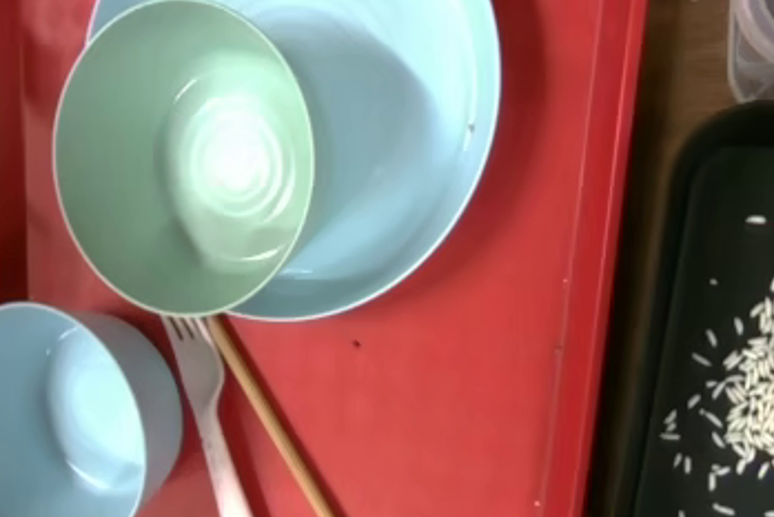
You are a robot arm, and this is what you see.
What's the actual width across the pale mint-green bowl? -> Measured across, the pale mint-green bowl comes to 10.5 centimetres.
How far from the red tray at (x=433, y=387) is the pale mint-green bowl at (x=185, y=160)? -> Measured in 3D, the distance from the pale mint-green bowl at (x=185, y=160) to the red tray at (x=433, y=387) is 14.8 centimetres.
